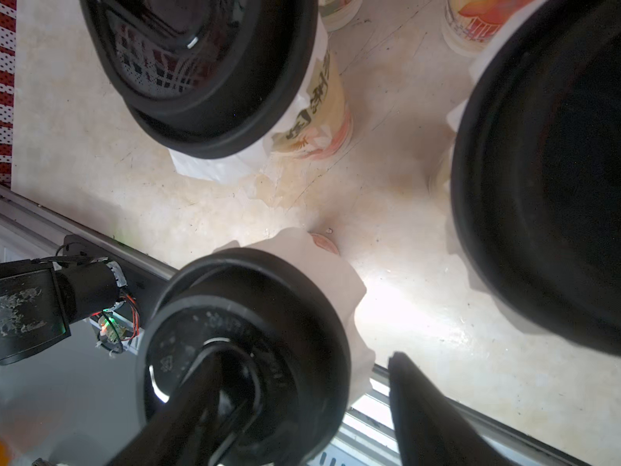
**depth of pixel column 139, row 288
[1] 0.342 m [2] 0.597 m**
[1]

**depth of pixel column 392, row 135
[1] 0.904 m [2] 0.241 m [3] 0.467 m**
[2]

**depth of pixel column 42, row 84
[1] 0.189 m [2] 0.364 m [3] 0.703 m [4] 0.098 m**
[2]

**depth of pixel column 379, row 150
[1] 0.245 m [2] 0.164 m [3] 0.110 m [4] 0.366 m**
[1]

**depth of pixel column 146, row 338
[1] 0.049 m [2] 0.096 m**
[2]

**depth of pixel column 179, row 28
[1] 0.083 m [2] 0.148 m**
[1]

